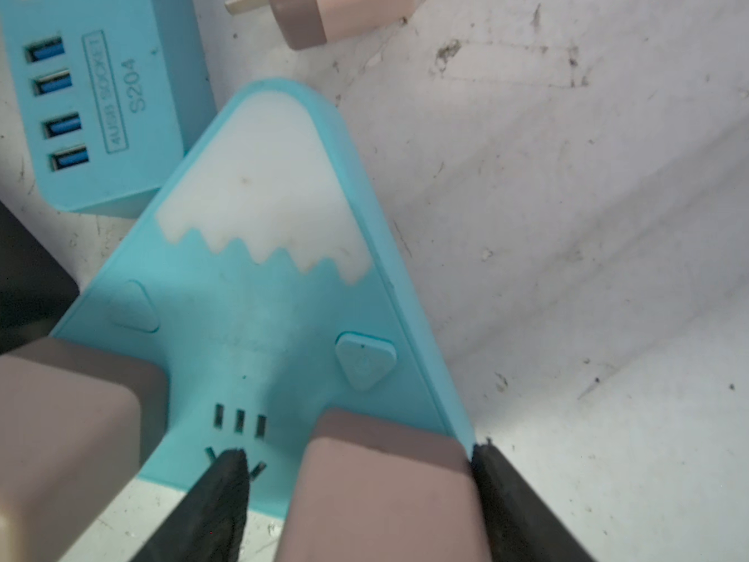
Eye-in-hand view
<question>Could you check whether the gripper is right or left of the triangular blue socket in this image?</question>
<answer>right</answer>
<question>The triangular blue socket is the destination. Which way should the pink plug be pushed: left or right?</question>
<answer>left</answer>
<question>For the triangular blue socket to reach the pink plug, which vertical direction in the image does it need to move?</question>
<answer>down</answer>
